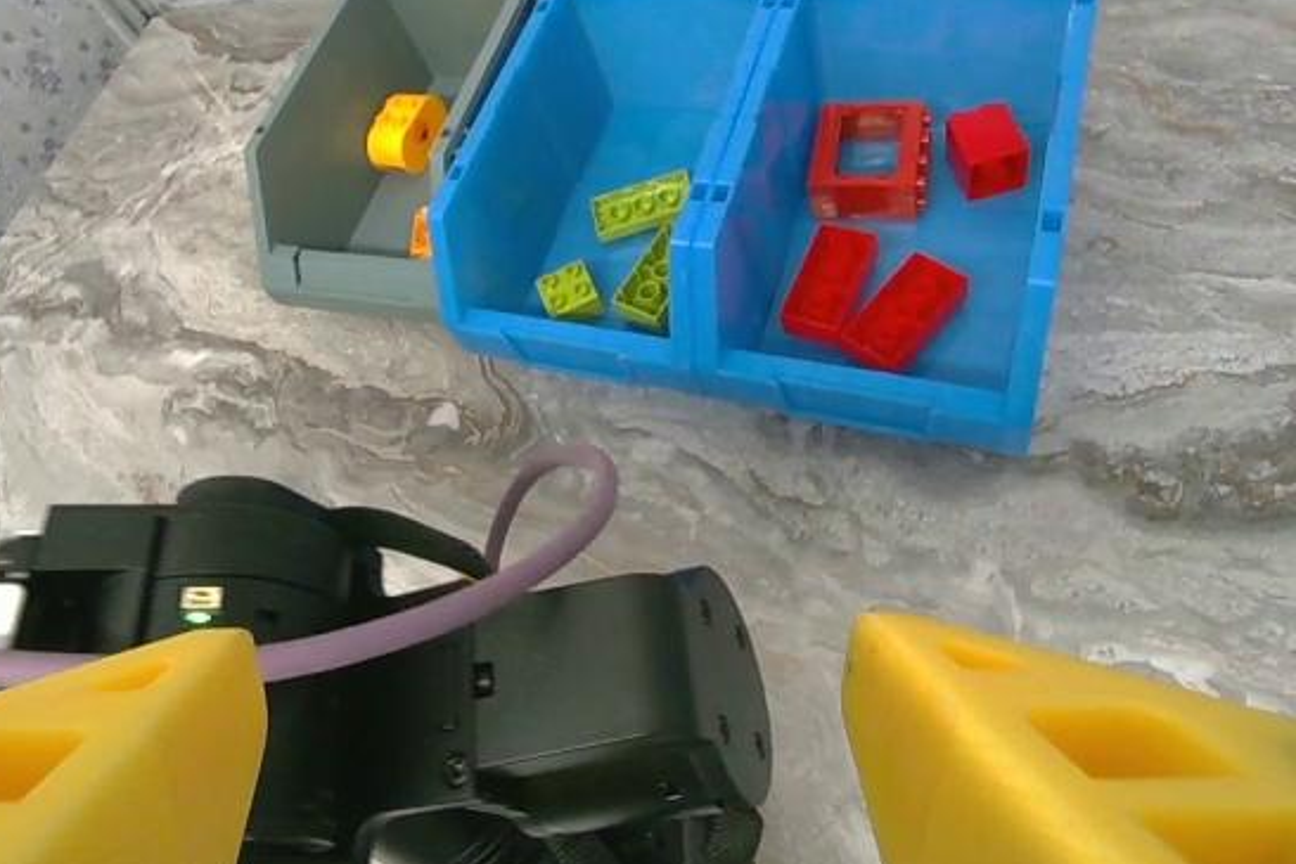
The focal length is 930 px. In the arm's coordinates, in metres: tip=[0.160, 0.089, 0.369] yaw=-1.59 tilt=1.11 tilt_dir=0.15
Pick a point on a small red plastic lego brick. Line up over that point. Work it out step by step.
Small red plastic lego brick: pixel (925, 289)
Going straight down, the gripper lands: below the picture
Error right in the picture ≈ 0.094 m
Error up in the picture ≈ 0.264 m
Picture right, in the arm's axes = (cos(yaw), sin(yaw)) = (cos(-1.59), sin(-1.59)) = (-0.019, -1.000)
Picture up, in the arm's axes = (-sin(yaw), cos(yaw)) = (1.000, -0.019)
Move = error right * picture right + error up * picture up = 0.094 * (-0.019, -1.000) + 0.264 * (1.000, -0.019) = (0.262, -0.099) m
New position = tip + move = (0.160, 0.089) + (0.262, -0.099) = (0.422, -0.010) m
Distance to move = sqrt(0.262^2 + (-0.099)^2) = 0.280 m
Lined up before the move (within 0.02 m)? 0.280 >= 0.02, so no
